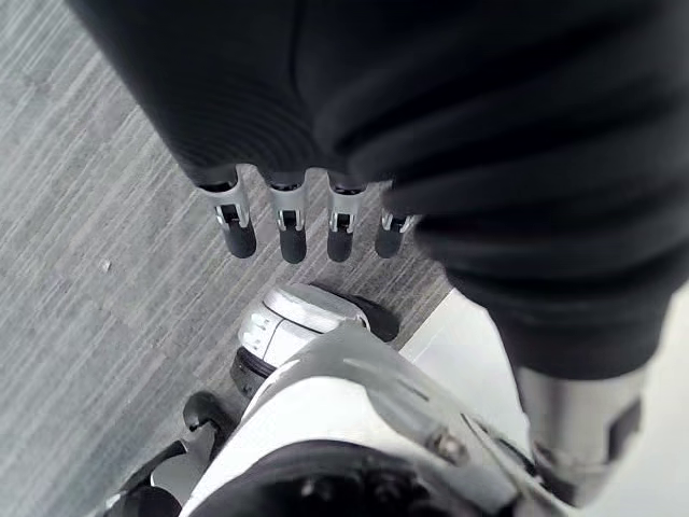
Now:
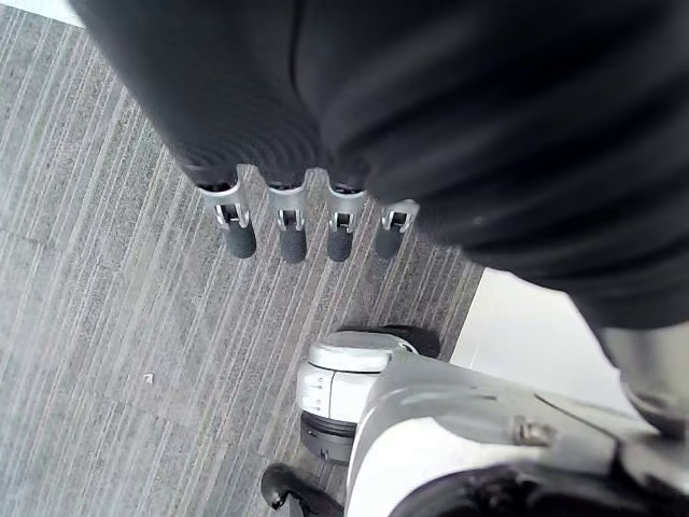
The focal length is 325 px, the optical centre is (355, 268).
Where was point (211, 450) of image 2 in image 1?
[147, 357]
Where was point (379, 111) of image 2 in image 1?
on the gripper
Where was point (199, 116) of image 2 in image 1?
on the gripper
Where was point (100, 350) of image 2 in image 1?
[63, 220]
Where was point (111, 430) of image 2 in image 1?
[50, 303]
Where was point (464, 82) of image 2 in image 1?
on the gripper
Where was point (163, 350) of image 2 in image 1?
[128, 243]
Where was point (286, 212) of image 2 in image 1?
on the gripper
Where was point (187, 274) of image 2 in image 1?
[177, 175]
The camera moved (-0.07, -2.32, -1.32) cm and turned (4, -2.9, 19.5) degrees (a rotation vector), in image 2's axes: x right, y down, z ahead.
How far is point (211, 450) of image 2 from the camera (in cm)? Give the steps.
In image 1: (147, 357)
Lens distortion: small
Without the rotation = (147, 357) rotated by (-4, 2.9, -19.5) degrees = (209, 441)
Disparity in y = 441 - 450 = -9 px, too small to triangulate
Depth by eye ~ 56.0 cm
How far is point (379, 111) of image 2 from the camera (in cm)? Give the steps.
In image 1: it moves with the camera, so can't triangulate
Depth by eye ~ 6.1 cm
